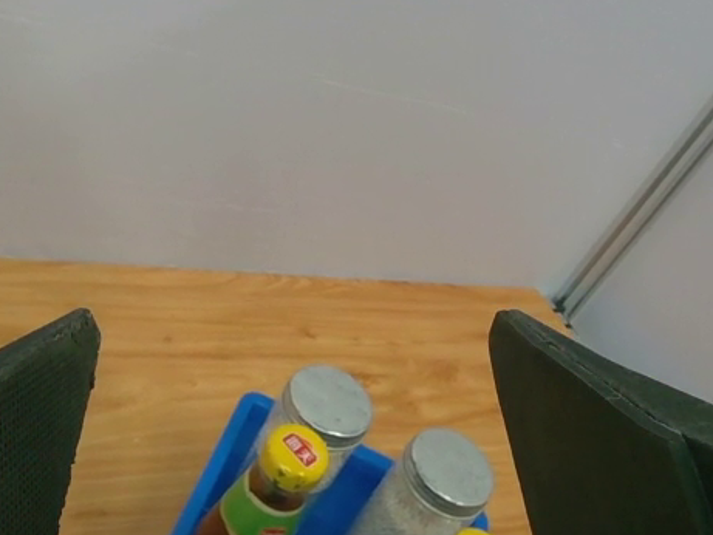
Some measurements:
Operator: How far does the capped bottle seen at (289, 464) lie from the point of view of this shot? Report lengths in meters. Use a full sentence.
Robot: In camera coordinates, the capped bottle seen at (289, 464) has a depth of 0.321 meters.
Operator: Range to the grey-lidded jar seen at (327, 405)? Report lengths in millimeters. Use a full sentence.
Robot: The camera is separated from the grey-lidded jar seen at (327, 405) by 415 millimeters.
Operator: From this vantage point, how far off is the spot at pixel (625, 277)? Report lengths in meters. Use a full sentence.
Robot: The distance between the lens and the spot at pixel (625, 277) is 0.932 meters.
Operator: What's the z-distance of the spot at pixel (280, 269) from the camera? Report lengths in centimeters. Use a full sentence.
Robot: Looking through the camera, the spot at pixel (280, 269) is about 74.3 centimeters away.
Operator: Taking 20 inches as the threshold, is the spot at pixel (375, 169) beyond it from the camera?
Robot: Yes.
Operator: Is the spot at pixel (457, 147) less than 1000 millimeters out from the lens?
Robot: Yes.
